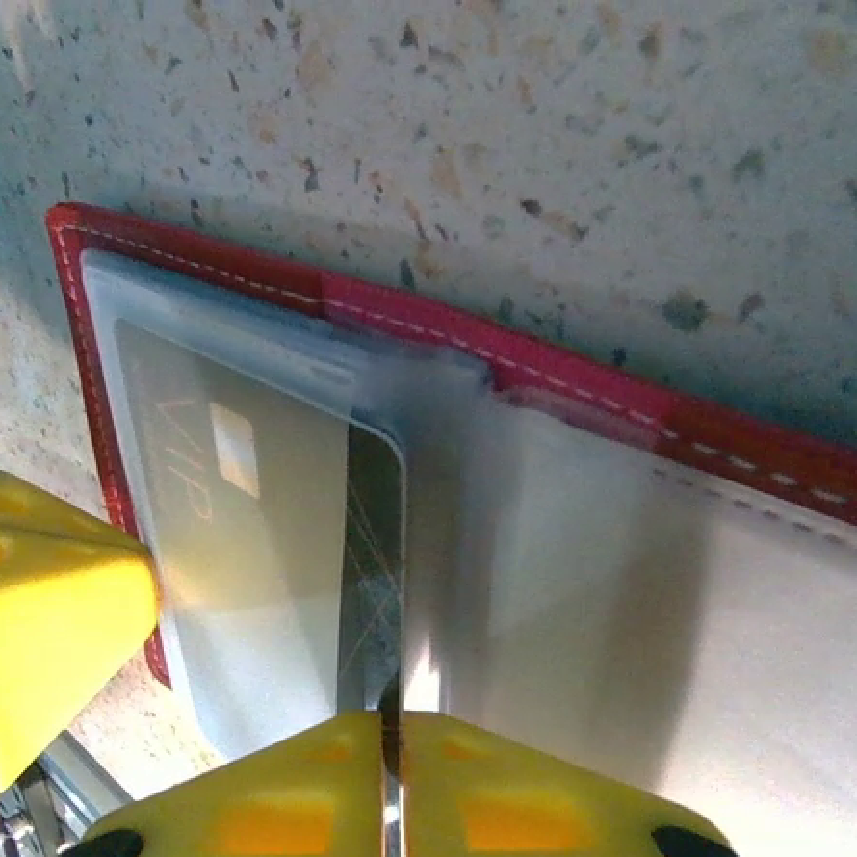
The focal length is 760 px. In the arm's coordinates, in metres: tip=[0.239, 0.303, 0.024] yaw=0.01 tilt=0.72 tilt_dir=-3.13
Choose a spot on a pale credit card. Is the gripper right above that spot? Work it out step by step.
Pale credit card: pixel (245, 511)
Spot straight below the gripper: (465, 686)
Error right in the image ≈ -0.029 m
Error up in the image ≈ 0.022 m
Image right, in the arm's axes = (cos(yaw), sin(yaw)) = (cos(0.01), sin(0.01)) = (1.000, 0.010)
Image up, in the arm's axes = (-sin(yaw), cos(yaw)) = (-0.010, 1.000)
Move = error right × image right + error up × image up = -0.029 × (1.000, 0.010) + 0.022 × (-0.010, 1.000) = (-0.029, 0.022) m
New position = tip + move = (0.239, 0.303) + (-0.029, 0.022) = (0.210, 0.325) m
Distance to move = √((-0.029)² + 0.022²) = 0.036 m
Lined up (within 0.02 m)? 0.036 ≥ 0.02, so no
